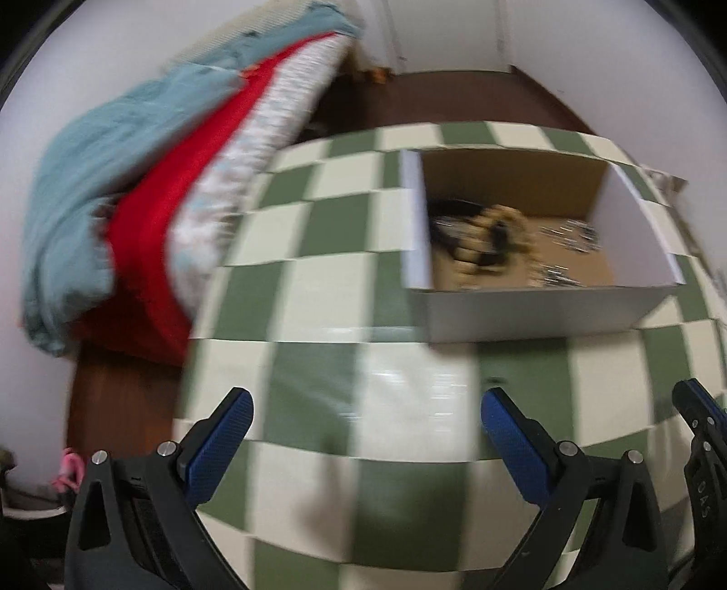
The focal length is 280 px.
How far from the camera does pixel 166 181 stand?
0.328 meters

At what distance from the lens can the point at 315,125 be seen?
3.971 ft

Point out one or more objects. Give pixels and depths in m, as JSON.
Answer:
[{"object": "green-and-cream checkered table", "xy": [318, 363], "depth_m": 0.192}, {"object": "white cardboard box", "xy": [536, 312], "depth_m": 0.128}]

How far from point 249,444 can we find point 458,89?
6.254ft

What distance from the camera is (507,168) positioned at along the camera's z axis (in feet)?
0.558

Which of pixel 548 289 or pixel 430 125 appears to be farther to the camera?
pixel 430 125

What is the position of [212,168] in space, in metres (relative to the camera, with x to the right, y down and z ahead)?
(-0.237, -0.217, 0.344)

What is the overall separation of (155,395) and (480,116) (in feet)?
5.924

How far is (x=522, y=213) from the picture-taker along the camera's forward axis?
20.4 centimetres

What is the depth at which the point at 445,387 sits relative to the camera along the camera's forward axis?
166 mm

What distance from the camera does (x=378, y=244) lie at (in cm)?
22.9

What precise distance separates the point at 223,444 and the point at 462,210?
224 mm

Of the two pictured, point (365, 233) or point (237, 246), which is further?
point (237, 246)

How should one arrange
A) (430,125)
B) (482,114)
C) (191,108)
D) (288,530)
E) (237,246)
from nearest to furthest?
1. (288,530)
2. (237,246)
3. (430,125)
4. (191,108)
5. (482,114)

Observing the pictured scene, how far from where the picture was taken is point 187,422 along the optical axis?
0.191 m

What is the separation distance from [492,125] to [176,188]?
1.468 feet

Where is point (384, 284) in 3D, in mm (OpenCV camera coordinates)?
(14, -17, 210)

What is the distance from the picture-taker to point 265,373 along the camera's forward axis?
7.77 inches
